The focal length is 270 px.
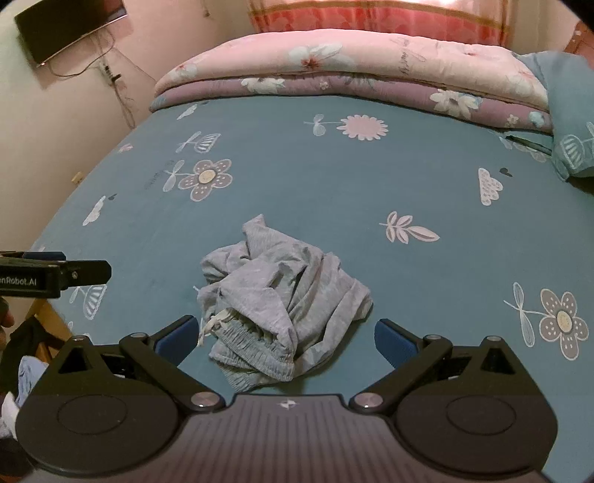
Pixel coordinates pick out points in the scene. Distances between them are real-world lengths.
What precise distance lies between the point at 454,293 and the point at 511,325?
12.9 centimetres

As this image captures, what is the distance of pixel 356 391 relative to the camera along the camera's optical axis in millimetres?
360

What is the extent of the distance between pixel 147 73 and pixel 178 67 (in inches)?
28.32

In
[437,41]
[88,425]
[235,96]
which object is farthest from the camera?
[235,96]

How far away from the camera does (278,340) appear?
1.111 feet

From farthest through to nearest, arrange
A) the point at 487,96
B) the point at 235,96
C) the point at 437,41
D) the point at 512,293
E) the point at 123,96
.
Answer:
the point at 123,96 > the point at 235,96 > the point at 437,41 > the point at 487,96 > the point at 512,293

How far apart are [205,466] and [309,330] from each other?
1.151 feet

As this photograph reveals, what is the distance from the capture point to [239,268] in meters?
0.426

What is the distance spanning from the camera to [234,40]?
115.2cm

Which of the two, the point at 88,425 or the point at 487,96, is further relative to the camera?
the point at 487,96

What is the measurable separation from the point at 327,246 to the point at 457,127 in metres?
0.597

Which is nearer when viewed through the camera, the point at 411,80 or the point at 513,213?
the point at 513,213

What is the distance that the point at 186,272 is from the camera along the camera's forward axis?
0.551 m

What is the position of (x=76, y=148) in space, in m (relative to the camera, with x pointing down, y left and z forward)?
(-0.657, 1.324, 1.245)

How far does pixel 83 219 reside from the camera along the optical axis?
2.541 ft

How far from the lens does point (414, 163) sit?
1.984ft

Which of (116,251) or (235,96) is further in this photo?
(235,96)

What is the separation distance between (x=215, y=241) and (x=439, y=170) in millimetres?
550

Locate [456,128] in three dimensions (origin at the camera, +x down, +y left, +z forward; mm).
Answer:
(-379, -506, 662)

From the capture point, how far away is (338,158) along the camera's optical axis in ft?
2.161

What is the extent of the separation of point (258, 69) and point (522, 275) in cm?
108.3

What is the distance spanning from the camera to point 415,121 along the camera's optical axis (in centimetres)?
70.5

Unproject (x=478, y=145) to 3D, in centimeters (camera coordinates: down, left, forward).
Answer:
(-30.9, -53.9, 60.7)
